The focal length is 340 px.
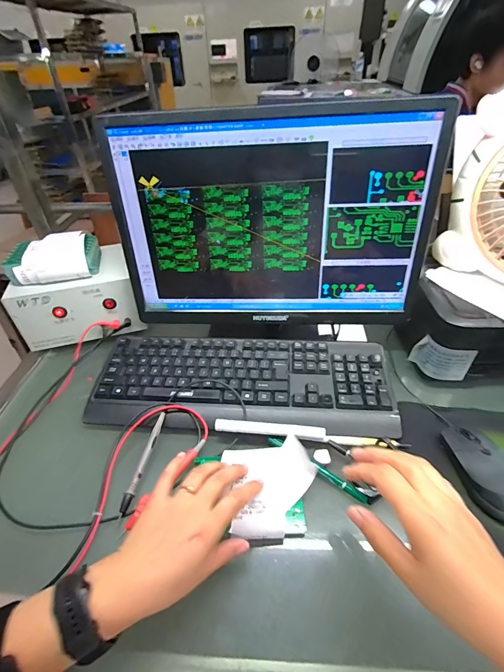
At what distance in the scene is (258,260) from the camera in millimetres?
498

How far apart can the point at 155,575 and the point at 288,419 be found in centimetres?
24.0

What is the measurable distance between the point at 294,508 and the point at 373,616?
120 millimetres

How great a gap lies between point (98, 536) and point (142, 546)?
12.0 cm

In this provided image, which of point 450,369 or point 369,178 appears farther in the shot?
point 450,369

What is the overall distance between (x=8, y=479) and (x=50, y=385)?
155 mm

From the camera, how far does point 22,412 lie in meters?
0.495

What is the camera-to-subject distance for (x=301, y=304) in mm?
524

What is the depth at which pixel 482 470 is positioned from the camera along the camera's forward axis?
15.01 inches

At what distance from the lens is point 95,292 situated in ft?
1.858

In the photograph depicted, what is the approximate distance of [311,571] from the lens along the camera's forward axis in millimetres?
343

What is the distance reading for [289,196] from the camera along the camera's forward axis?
44.8cm

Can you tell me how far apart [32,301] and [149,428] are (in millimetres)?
296

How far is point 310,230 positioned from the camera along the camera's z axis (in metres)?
0.470

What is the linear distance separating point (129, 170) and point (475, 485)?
0.573 meters

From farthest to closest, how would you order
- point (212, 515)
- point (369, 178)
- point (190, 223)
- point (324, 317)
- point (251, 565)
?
point (324, 317), point (190, 223), point (369, 178), point (251, 565), point (212, 515)

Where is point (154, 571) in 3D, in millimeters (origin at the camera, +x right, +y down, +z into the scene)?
(-79, 191, 273)

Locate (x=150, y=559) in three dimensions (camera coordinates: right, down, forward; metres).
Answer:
(-0.083, 0.183, 0.276)

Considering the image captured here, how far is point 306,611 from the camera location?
326mm

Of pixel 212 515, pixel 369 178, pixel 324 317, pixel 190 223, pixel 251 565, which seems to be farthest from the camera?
pixel 324 317

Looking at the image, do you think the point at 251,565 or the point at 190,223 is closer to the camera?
the point at 251,565

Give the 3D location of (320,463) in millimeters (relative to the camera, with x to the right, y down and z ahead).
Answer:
(84, 157, 416)
